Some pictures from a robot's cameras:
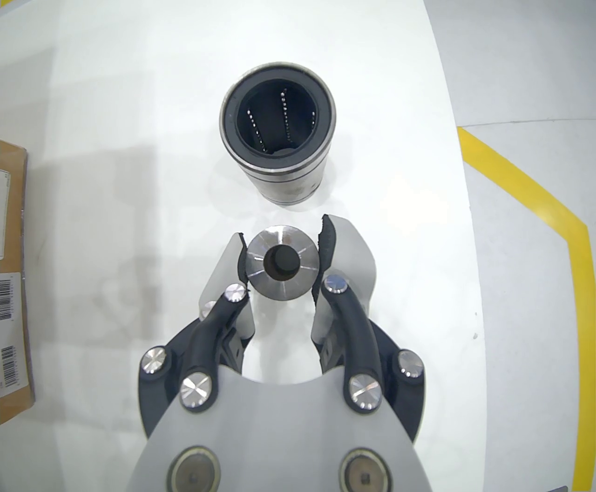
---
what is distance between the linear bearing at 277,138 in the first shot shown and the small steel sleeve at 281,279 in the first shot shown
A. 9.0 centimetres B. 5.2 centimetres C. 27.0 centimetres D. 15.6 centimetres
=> A. 9.0 centimetres
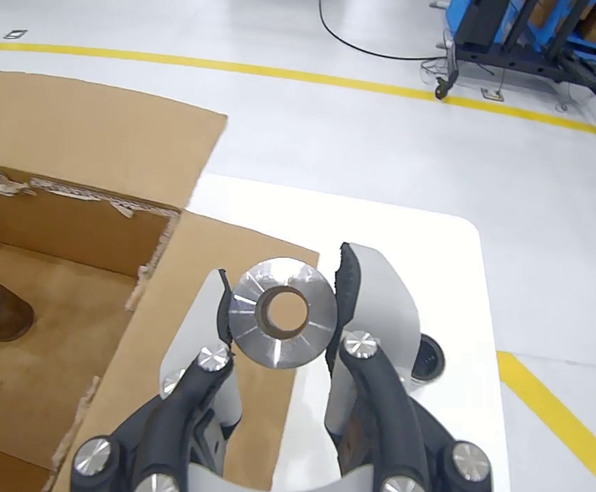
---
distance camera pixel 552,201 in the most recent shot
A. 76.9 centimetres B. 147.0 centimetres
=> B. 147.0 centimetres
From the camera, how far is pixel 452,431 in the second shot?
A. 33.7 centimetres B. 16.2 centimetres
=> A. 33.7 centimetres
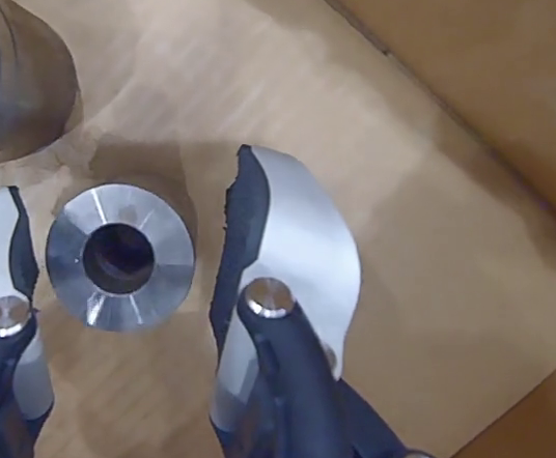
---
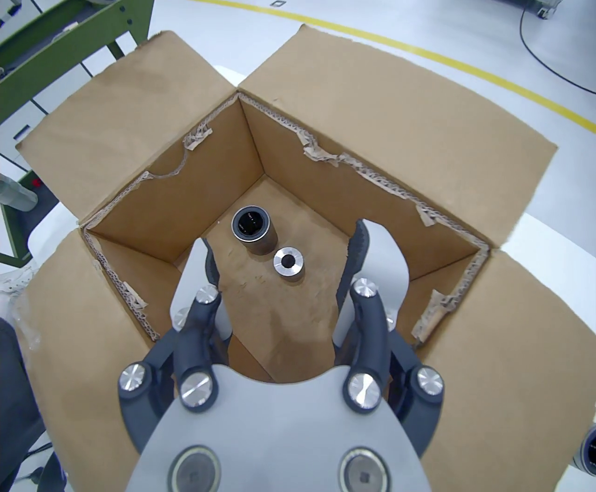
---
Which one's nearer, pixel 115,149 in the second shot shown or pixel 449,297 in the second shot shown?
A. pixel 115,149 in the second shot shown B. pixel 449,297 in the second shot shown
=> A. pixel 115,149 in the second shot shown
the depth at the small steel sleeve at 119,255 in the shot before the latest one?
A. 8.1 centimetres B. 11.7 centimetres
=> B. 11.7 centimetres
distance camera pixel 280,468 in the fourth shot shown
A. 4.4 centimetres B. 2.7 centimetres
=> A. 4.4 centimetres
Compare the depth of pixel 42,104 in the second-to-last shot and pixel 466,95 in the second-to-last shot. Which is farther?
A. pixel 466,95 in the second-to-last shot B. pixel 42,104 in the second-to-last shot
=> A. pixel 466,95 in the second-to-last shot
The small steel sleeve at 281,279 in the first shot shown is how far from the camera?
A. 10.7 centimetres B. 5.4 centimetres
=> A. 10.7 centimetres
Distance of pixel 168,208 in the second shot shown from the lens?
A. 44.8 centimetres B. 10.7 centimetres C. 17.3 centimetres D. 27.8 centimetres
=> D. 27.8 centimetres
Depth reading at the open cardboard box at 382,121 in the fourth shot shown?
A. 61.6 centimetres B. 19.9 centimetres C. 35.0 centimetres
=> B. 19.9 centimetres
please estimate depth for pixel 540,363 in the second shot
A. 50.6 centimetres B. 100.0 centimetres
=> B. 100.0 centimetres
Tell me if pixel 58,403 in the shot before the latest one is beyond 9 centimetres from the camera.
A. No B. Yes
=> B. Yes
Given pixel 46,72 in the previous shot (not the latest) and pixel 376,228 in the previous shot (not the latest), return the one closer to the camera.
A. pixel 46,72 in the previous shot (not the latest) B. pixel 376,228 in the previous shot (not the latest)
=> A. pixel 46,72 in the previous shot (not the latest)
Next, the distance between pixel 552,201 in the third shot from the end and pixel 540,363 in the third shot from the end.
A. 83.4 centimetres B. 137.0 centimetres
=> A. 83.4 centimetres
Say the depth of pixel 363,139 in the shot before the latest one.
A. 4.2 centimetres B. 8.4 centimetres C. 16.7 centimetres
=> C. 16.7 centimetres
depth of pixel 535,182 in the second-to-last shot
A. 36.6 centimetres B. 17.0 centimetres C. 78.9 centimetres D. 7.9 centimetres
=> B. 17.0 centimetres
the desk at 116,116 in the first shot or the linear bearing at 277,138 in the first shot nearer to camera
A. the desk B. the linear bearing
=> B. the linear bearing
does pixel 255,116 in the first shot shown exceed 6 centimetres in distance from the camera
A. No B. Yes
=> B. Yes
